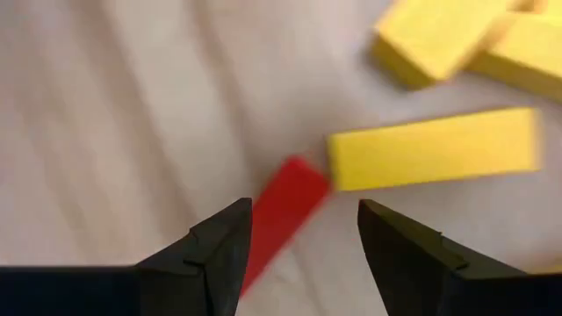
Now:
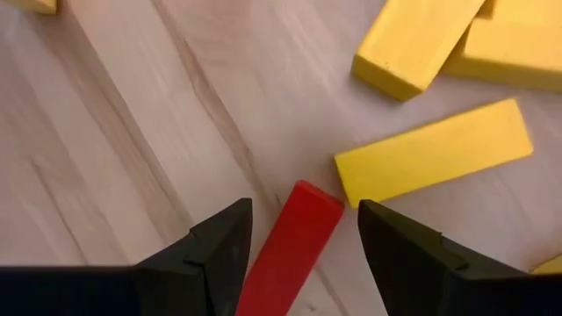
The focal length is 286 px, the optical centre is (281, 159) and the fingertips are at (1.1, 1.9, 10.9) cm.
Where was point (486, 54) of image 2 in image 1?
[513, 55]
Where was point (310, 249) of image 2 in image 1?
[290, 223]
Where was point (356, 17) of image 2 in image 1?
out of view
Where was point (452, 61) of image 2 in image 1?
[474, 55]
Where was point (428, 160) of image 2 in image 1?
[428, 156]
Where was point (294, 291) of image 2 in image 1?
[266, 259]
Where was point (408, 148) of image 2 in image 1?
[409, 141]
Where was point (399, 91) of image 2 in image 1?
[413, 78]
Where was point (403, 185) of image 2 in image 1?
[397, 177]
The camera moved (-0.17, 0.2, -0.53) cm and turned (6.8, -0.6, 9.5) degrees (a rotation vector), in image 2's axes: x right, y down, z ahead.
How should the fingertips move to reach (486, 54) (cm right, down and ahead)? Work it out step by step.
In image 1: (513, 55)
Lens distortion: small
With the camera's turn undone = (513, 55) rotated by (-6.8, 0.6, -9.5) degrees = (491, 56)
Shift in x = 491 - 486 = 5 px, too small to triangulate
Depth by eye ≈ 10.3 cm
Right of the camera = (x - centre x) · depth / focal length = (486 - 281) · 10.3 / 286 = 7.4 cm
Down from the camera = (y - centre y) · depth / focal length = (54 - 159) · 10.3 / 286 = -3.8 cm
Offset = (right, down, depth) - fingertips = (7.4, -3.8, 10.3) - (1.1, 1.9, 10.9) = (6.3, -5.7, -0.6) cm
Between the fingers? no
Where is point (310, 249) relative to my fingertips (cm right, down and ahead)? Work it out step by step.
In image 1: (290, 223)
Lens distortion: small
With the camera's turn undone = (290, 223) rotated by (-6.8, 0.6, -9.5) degrees = (307, 257)
Shift in y = 257 - 249 = 8 px, too small to triangulate
Depth by eye ≈ 12.9 cm
Right of the camera = (x - centre x) · depth / focal length = (310 - 281) · 12.9 / 286 = 1.3 cm
Down from the camera = (y - centre y) · depth / focal length = (249 - 159) · 12.9 / 286 = 4.1 cm
Offset = (right, down, depth) - fingertips = (1.3, 4.1, 12.9) - (1.1, 1.9, 10.9) = (0.2, 2.2, 2.0) cm
Between the fingers? no
